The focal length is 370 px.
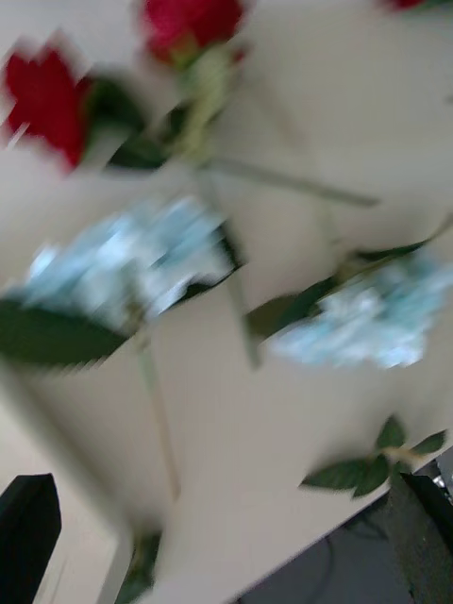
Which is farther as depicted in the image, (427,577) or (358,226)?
(358,226)

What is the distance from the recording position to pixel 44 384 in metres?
0.35

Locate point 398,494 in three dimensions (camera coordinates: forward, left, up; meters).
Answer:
(0.097, -0.046, -0.051)

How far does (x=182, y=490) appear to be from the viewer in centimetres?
37.4

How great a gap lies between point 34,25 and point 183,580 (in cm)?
55.0

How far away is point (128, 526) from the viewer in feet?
1.12

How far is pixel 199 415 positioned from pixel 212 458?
48 millimetres

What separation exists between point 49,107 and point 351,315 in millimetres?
289

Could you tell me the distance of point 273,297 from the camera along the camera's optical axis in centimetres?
36.8

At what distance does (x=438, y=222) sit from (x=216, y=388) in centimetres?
28.9

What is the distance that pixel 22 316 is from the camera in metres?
0.23

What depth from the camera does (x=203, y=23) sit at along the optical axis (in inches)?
10.81

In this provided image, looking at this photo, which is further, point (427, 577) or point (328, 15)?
point (328, 15)

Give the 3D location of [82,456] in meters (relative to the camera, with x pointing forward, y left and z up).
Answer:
(0.356, 0.137, -0.150)

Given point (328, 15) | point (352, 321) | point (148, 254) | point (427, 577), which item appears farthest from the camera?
point (328, 15)

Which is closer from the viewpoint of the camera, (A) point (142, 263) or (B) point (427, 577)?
(B) point (427, 577)

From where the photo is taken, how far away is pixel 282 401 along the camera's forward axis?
1.247 ft

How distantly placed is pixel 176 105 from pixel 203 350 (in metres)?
0.23

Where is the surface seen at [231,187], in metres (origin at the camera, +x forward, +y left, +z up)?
(0.353, -0.007, 0.110)

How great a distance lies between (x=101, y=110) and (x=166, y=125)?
0.188ft

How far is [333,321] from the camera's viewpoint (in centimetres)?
31.8

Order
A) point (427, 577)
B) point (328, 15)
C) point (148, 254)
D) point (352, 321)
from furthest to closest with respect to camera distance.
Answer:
point (328, 15)
point (352, 321)
point (148, 254)
point (427, 577)

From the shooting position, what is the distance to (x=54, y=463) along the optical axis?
31.4 centimetres
